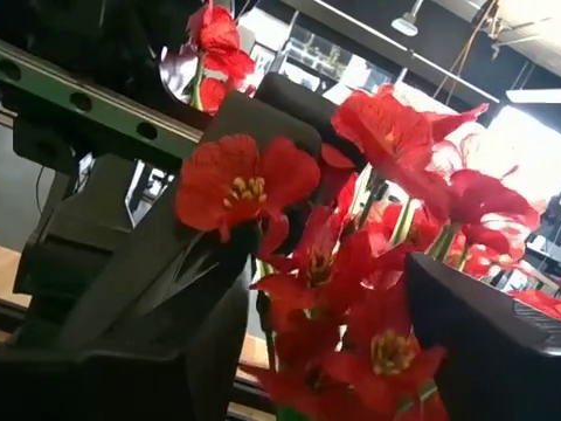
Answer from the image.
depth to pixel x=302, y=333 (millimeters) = 94
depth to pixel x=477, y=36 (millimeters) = 3912
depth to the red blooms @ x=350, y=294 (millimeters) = 94
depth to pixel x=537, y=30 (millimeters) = 3618
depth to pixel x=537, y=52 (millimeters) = 3848
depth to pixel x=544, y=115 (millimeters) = 3954
